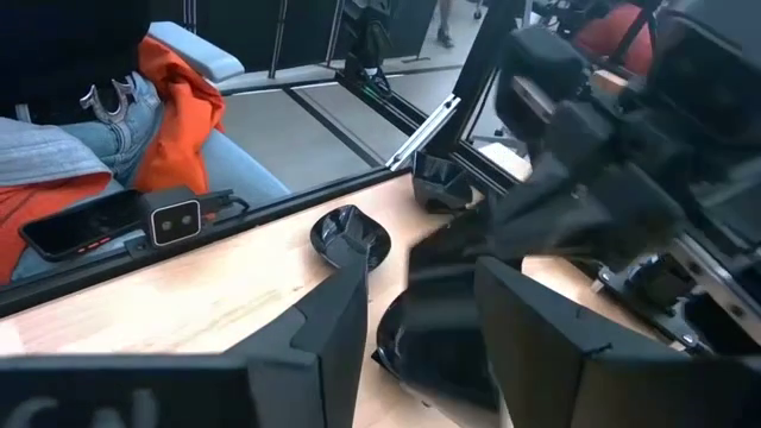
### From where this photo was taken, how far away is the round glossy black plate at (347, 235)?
The camera is 492 millimetres from the round glossy black plate at (347, 235).

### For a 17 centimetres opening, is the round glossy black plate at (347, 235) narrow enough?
Yes

